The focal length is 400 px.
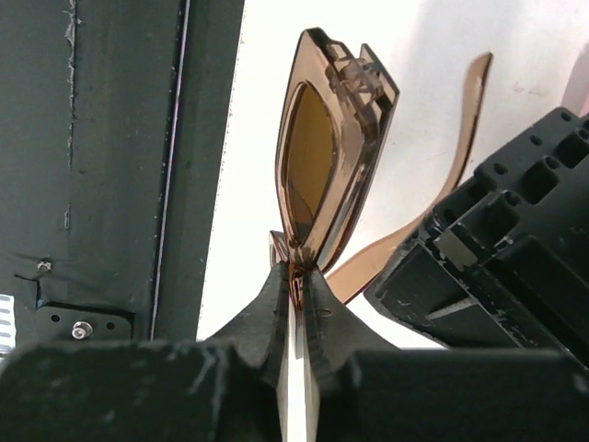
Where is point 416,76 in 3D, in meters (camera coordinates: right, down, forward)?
(0.080, -0.096, 0.261)

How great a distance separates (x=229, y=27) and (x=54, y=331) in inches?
10.22

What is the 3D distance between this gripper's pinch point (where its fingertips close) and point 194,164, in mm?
151

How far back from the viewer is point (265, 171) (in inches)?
10.79

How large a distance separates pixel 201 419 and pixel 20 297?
332 millimetres

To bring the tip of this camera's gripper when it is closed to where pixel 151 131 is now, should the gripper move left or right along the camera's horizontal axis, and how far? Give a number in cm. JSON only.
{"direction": "left", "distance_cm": 9.5}

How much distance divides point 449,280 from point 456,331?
0.089ft

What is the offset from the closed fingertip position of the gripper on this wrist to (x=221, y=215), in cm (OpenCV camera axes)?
(-5.1, -2.1, 13.3)

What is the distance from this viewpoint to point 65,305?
0.30 m

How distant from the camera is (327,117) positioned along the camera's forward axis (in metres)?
0.11

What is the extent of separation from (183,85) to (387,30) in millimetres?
136

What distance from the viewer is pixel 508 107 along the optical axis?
0.27 metres

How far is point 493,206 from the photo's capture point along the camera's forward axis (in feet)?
0.34

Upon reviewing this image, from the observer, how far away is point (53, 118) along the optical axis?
25.6 cm

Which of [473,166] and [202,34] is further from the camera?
[473,166]

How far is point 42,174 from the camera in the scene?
0.27 metres

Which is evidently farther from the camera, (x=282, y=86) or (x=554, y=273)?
(x=282, y=86)

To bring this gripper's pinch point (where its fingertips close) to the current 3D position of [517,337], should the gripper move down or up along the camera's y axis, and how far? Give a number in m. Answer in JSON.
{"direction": "down", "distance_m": 0.018}

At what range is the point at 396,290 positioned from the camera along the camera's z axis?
158 mm

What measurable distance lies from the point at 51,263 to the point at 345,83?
0.890 feet

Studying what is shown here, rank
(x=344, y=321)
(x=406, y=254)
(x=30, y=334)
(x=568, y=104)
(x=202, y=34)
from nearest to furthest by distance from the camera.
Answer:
(x=344, y=321) < (x=406, y=254) < (x=202, y=34) < (x=568, y=104) < (x=30, y=334)

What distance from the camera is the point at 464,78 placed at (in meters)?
0.26

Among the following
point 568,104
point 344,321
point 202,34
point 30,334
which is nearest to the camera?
point 344,321

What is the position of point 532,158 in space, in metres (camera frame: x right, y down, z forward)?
(0.065, -0.017, 0.108)

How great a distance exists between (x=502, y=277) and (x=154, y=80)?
0.23 metres

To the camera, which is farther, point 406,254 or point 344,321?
point 406,254

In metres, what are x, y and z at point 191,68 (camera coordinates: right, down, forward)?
(-0.067, -0.098, 0.254)
